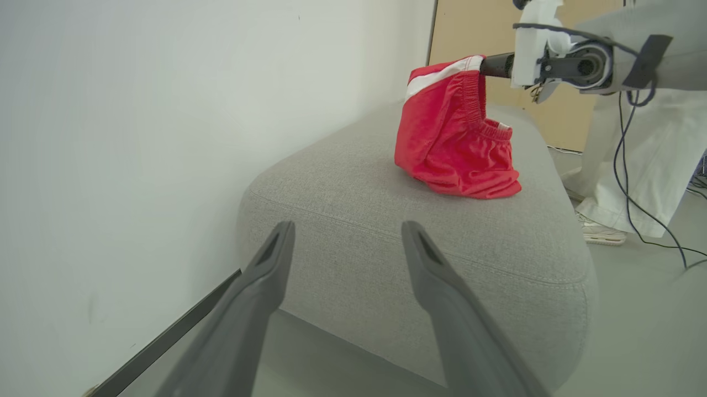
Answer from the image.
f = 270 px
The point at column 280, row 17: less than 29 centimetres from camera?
no
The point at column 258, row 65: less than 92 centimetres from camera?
yes
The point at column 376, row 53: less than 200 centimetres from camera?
yes
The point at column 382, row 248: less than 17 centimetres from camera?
no
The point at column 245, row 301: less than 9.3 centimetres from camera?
yes
